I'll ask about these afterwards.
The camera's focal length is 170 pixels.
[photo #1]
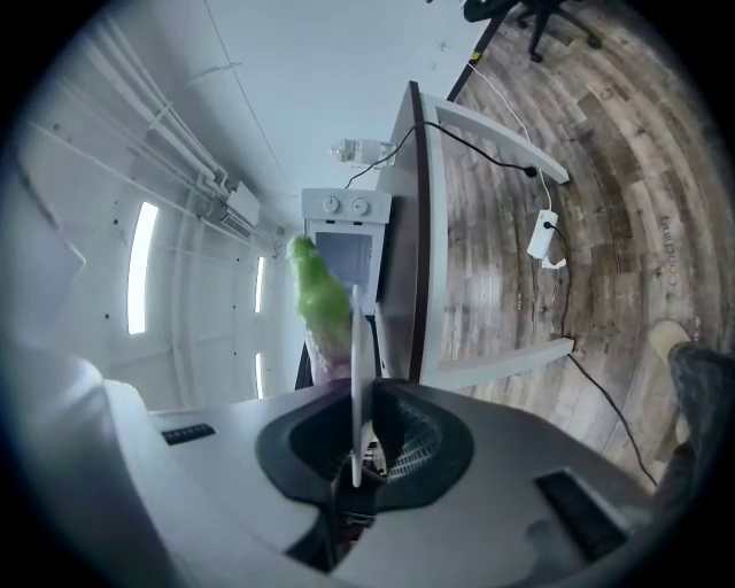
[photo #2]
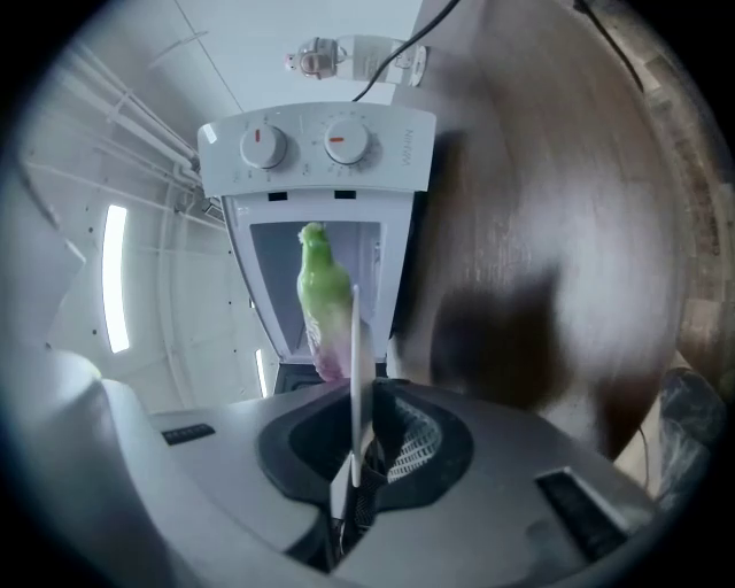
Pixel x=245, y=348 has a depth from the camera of 3.4 m.
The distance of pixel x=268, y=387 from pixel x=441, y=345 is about 5.1 m.
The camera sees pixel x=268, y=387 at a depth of 3.7 m.
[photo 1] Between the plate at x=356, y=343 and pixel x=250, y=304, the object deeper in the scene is pixel x=250, y=304.
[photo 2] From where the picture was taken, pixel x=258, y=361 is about 3.6 m away.
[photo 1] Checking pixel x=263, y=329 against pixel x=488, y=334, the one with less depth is pixel x=488, y=334.
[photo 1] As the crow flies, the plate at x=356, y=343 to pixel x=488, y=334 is 1.2 m.
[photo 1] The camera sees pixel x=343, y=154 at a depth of 0.4 m.
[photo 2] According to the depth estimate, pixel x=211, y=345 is 2.4 m from the camera.
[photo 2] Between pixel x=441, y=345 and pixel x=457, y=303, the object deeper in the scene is pixel x=441, y=345.
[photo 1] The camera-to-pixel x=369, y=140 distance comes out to 0.4 m.
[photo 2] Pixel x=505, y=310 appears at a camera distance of 0.1 m.
